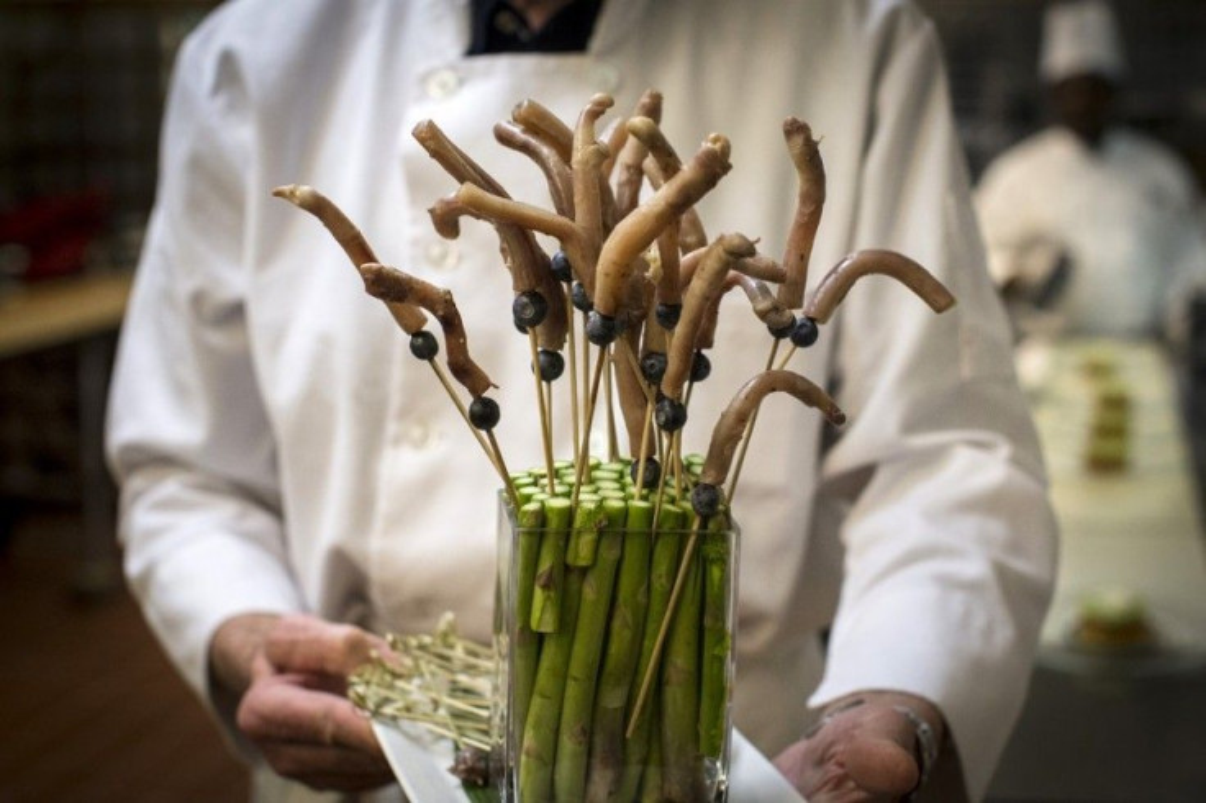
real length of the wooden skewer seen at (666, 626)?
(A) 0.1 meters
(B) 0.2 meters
(B) 0.2 meters
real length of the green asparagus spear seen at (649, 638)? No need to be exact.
0.2 meters
